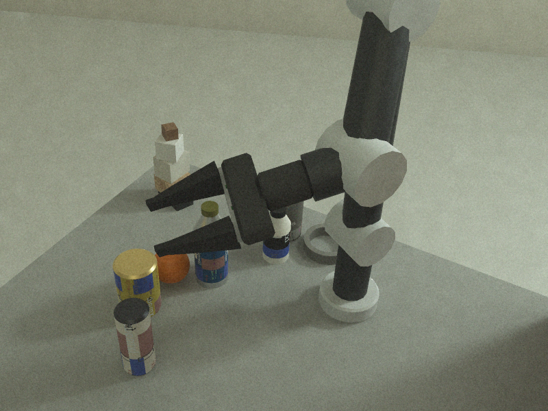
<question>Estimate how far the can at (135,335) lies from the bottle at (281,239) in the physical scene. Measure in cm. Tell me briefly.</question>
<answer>Just about 35.4 centimetres.</answer>
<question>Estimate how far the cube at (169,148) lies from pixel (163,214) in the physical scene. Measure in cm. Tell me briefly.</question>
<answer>Just about 15.0 centimetres.</answer>
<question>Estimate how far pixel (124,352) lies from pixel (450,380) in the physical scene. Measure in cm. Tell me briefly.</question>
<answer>Just about 52.9 centimetres.</answer>
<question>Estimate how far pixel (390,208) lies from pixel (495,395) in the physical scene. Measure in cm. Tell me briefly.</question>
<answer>Just about 189.3 centimetres.</answer>
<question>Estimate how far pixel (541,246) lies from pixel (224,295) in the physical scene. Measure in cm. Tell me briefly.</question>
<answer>Just about 199.1 centimetres.</answer>
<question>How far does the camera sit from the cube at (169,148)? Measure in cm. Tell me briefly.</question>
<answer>About 126.4 centimetres from the camera.</answer>
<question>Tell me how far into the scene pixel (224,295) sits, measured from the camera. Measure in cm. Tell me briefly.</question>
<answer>I'd estimate 115.7 centimetres.</answer>
